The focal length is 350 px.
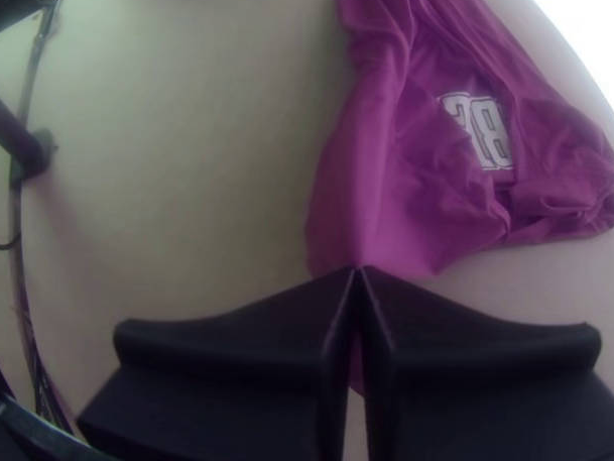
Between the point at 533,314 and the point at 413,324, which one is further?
the point at 533,314

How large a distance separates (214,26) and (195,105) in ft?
0.343

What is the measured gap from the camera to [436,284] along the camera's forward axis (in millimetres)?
241

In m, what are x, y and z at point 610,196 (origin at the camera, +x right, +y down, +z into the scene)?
(0.331, -0.026, 0.273)

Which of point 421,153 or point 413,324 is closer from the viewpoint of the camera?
point 413,324

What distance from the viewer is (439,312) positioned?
61 mm

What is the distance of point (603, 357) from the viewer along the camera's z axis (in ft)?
0.800

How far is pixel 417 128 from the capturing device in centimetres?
26.1

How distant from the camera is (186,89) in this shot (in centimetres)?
28.3

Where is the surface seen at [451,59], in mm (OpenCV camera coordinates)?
(150, -181, 312)

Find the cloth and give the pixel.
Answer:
[380, 185]

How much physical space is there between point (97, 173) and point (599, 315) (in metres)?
0.497

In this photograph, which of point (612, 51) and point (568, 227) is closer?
point (568, 227)

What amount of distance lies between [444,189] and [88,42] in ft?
1.307

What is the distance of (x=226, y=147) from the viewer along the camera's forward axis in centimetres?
27.1

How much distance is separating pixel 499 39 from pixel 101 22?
490 mm

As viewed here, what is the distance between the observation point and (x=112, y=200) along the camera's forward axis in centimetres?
24.9

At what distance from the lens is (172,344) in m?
0.042
